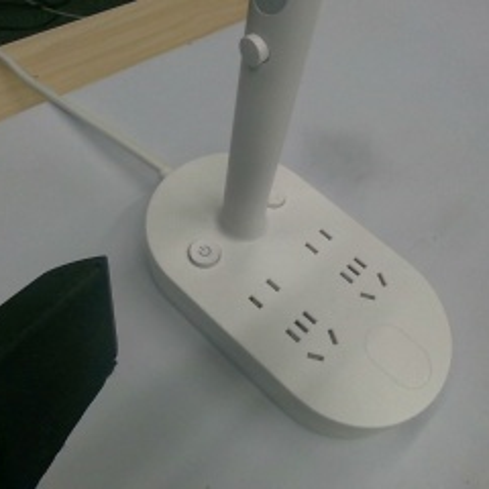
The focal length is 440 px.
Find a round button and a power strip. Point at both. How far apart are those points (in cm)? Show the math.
Round button: at (204, 251), depth ≈ 22.1 cm
Power strip: at (314, 308), depth ≈ 21.8 cm
Difference across the image ≈ 6.1 cm
Depth difference = 22.1 - 21.8 = 0.3 cm
Total distance = sqrt(difference across the image^2 + depth difference^2) = sqrt(6.1^2 + 0.3^2) = 6.1 cm
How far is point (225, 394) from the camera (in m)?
0.22
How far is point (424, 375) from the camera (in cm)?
21.1
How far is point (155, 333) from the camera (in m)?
0.23
